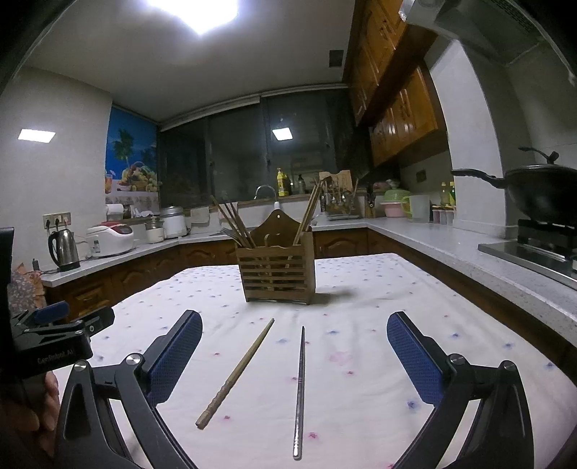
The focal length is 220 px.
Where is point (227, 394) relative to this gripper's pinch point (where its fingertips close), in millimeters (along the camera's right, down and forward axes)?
(-71, 119, 61)

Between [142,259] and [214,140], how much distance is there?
159.4 centimetres

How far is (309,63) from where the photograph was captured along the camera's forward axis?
1.50 metres

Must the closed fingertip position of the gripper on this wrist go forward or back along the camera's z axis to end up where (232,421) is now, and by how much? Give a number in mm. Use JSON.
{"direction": "forward", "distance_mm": 24}

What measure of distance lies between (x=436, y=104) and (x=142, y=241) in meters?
2.25

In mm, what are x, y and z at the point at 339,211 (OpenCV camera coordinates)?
(370, -290, 1765)

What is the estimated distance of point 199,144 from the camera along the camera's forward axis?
2.17 meters

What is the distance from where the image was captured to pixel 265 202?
1.99m

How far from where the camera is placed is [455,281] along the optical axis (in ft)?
1.31

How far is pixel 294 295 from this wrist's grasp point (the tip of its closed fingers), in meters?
0.30

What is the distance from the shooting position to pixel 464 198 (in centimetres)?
70.6

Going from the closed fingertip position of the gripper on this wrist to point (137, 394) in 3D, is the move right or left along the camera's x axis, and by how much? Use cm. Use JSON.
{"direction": "left", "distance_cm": 5.0}

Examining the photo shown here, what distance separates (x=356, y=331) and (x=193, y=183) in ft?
8.02

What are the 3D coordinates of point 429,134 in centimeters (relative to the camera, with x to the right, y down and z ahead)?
(65.9, -55.0, 82.8)

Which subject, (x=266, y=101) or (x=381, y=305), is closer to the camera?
(x=381, y=305)

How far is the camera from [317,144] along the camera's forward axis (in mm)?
2034

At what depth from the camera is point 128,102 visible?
4.640 ft

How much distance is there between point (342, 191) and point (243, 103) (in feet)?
4.78

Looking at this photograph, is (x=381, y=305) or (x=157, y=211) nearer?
(x=381, y=305)

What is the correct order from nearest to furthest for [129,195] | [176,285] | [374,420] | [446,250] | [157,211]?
[374,420] → [446,250] → [176,285] → [129,195] → [157,211]

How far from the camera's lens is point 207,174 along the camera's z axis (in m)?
2.21

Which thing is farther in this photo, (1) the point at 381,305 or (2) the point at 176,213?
(2) the point at 176,213

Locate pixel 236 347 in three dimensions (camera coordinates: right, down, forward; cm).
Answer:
(-8.0, 14.0, 28.3)

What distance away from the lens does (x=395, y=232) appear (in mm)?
850

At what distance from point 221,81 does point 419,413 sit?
2450 mm

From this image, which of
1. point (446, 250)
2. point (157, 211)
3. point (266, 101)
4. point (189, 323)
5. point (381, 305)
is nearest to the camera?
point (189, 323)

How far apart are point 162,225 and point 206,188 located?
0.74 meters
